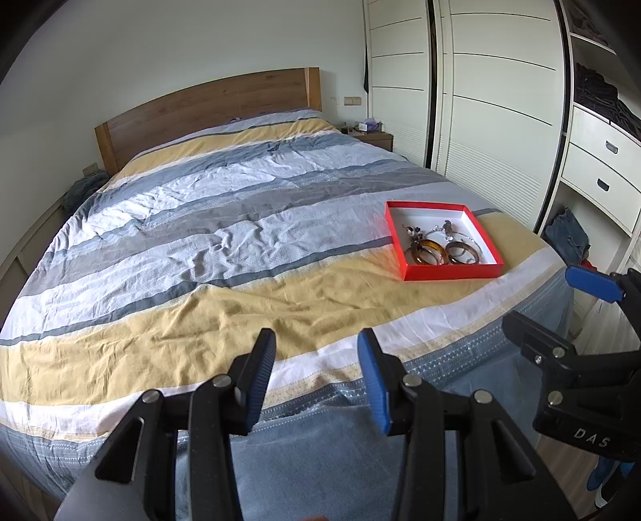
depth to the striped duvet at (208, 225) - 56.6 cm
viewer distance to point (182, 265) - 44.5 cm
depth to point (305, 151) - 104.9 cm
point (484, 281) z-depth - 37.2 cm
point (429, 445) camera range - 4.8 cm
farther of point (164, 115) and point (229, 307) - Point (164, 115)
